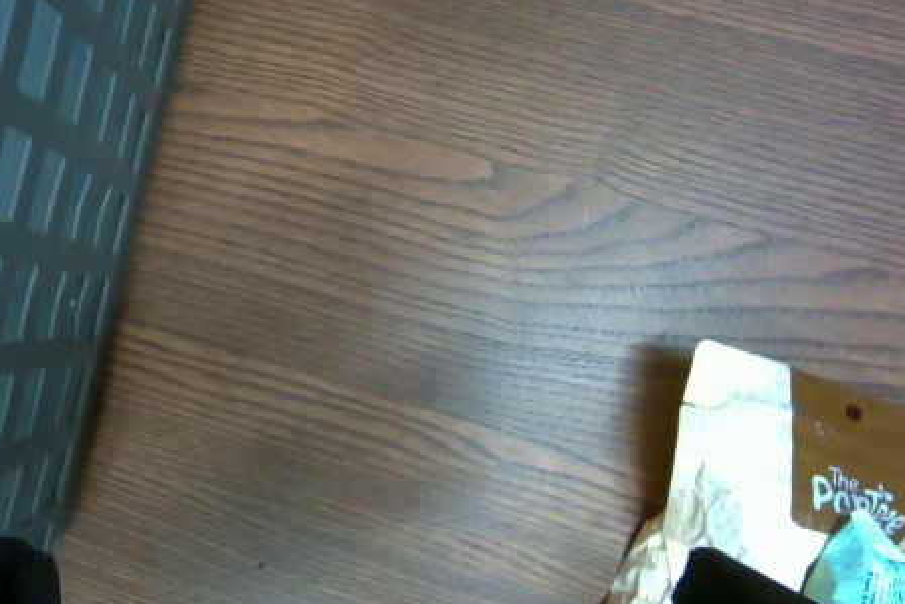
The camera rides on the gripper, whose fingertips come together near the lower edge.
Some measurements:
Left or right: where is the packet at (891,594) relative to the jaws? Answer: I'd say right.
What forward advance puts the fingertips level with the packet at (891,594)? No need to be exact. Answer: Approximately 0.10m.
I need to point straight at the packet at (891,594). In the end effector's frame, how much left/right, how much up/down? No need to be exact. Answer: The gripper should go 0.20m right and 0.11m down.
